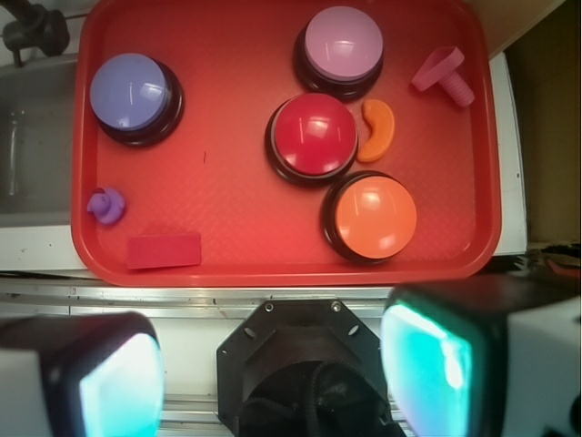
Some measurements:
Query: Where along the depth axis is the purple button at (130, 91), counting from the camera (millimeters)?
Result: approx. 250mm
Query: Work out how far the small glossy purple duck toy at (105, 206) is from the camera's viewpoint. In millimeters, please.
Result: approx. 267mm
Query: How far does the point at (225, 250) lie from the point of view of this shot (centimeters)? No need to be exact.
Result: approx. 28cm
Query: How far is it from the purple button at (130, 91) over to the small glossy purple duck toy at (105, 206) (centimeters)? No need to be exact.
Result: approx. 10cm
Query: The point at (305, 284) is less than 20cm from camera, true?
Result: no
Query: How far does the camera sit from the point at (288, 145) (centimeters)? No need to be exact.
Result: approx. 26cm
